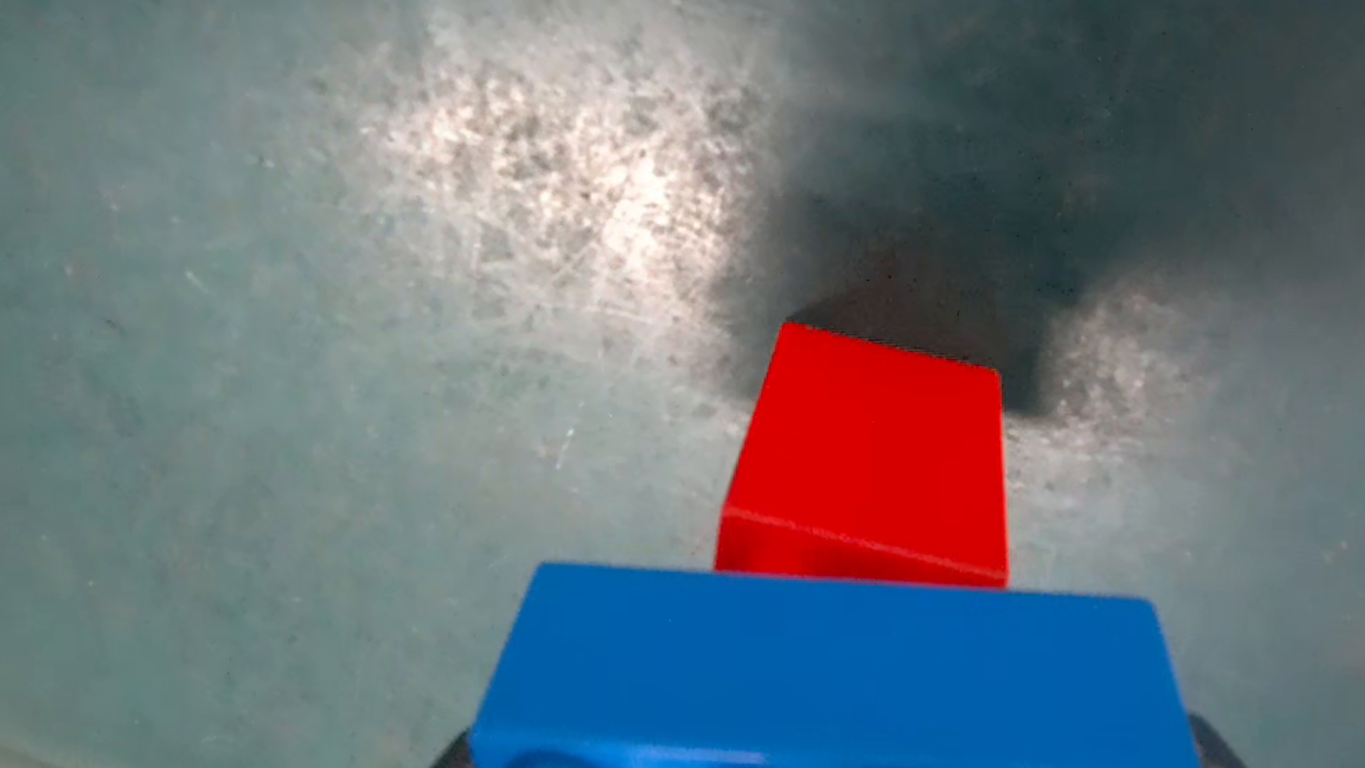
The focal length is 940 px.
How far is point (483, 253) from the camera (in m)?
0.139
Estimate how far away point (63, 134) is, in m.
0.141
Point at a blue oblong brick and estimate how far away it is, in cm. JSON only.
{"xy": [829, 675], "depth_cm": 8.0}
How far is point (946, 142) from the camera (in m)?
0.123
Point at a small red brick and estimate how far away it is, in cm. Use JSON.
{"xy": [871, 445], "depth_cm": 11.6}
